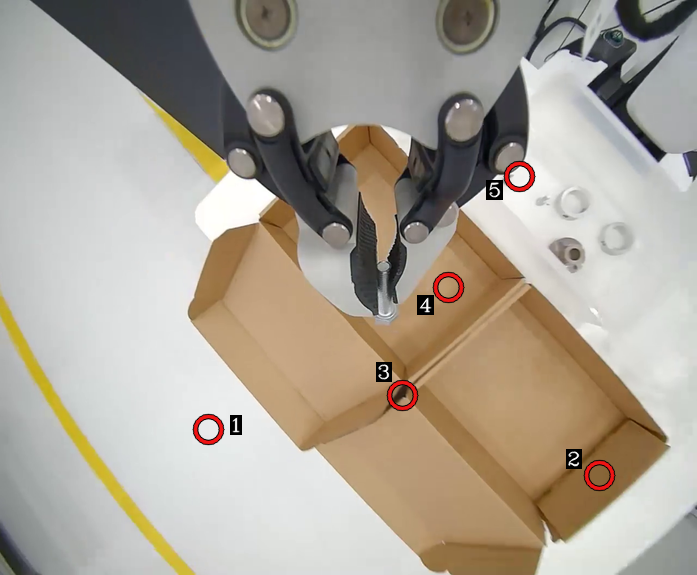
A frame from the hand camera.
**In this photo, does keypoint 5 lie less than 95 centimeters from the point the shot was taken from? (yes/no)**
Yes.

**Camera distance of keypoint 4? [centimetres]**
Roughly 41.4 centimeters.

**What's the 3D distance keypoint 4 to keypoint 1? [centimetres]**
Roughly 132.0 centimeters.

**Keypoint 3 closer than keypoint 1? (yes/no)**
Yes.

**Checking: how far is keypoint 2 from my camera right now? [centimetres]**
Roughly 36.9 centimeters.

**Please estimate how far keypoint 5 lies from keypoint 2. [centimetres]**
Roughly 47.3 centimeters.

